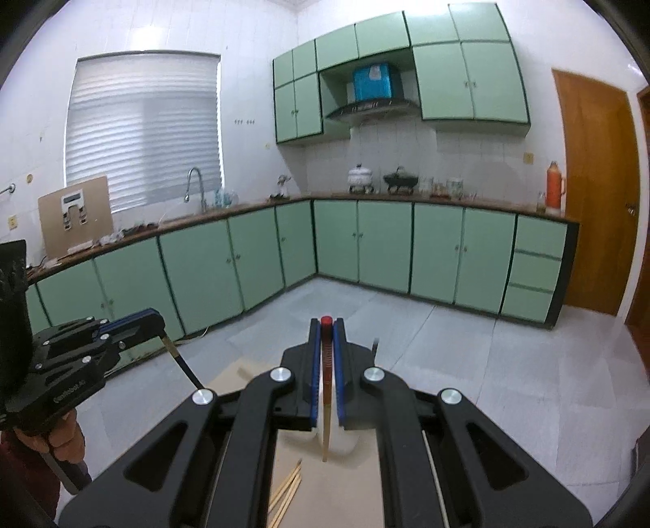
Find the real distance, not the image one, between point (464, 79) and point (520, 141). Report lengths in feet. Digits only.
2.2

Find the real distance, not the image one, between point (439, 358) and point (458, 397). Report lengths in feet. Digits only.
4.5

Find the real distance, not the image one, between point (209, 258) and point (271, 334). Report lengths in feet. Digits only.
2.1

How far back from the lens is point (439, 358)? Report lengths in feet. Digits only.
3.9

Is point (397, 161) more distant from the camera than 4 ft? Return a boolean.
true

Say which is nearer to the lens: point (520, 141) or point (458, 397).
point (458, 397)

